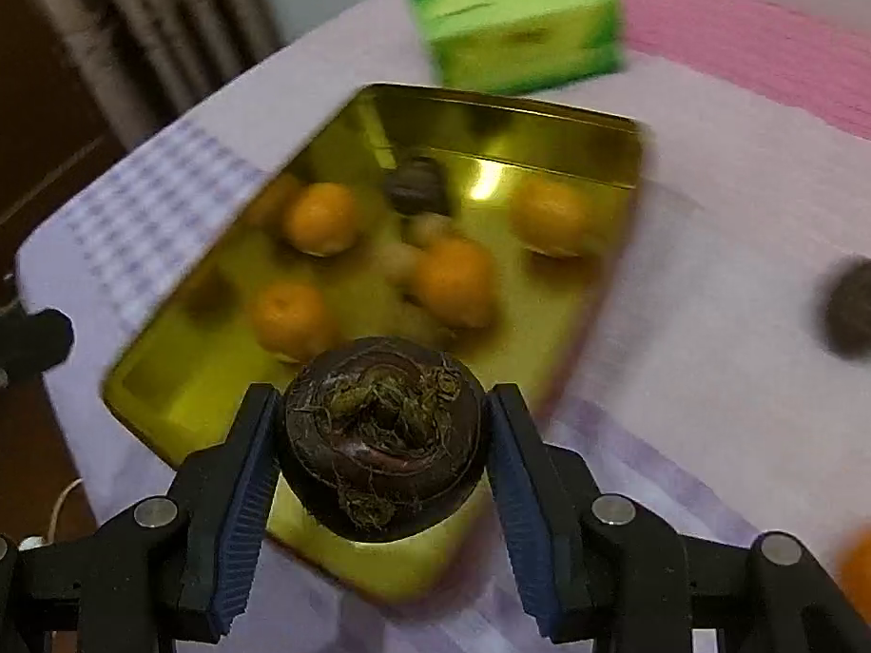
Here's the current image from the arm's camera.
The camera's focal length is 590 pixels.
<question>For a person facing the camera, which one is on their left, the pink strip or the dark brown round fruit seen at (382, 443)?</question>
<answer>the pink strip</answer>
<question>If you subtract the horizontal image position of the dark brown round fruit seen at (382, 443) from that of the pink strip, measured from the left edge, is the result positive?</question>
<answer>yes</answer>
